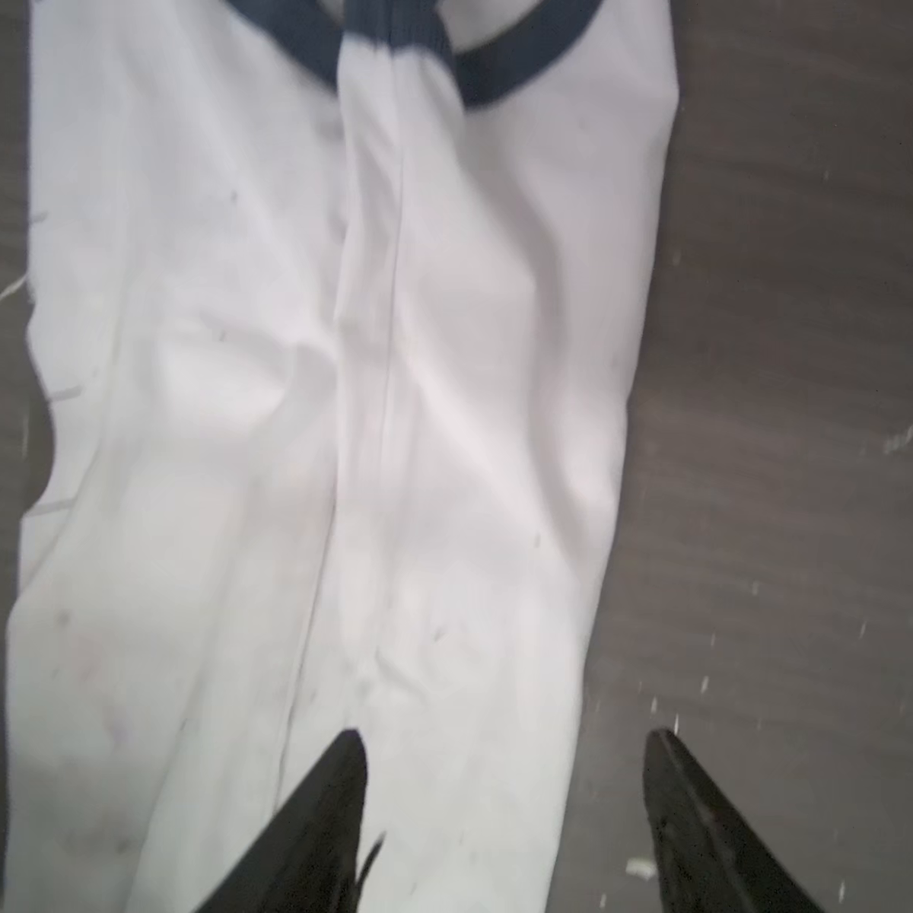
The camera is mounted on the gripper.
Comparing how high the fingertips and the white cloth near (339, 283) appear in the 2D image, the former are lower.
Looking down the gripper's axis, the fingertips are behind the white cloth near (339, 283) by 13.3 cm.
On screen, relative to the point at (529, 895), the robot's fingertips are higher.
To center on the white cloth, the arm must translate left.
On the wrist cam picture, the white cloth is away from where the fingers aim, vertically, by 5.7 cm up.
